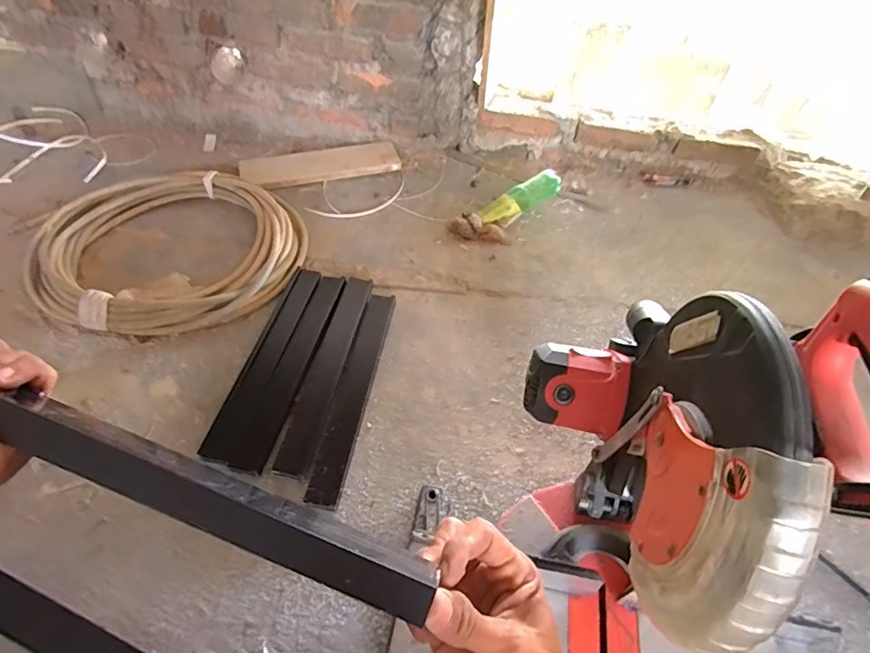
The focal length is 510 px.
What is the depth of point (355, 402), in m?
0.80
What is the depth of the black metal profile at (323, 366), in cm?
81.1
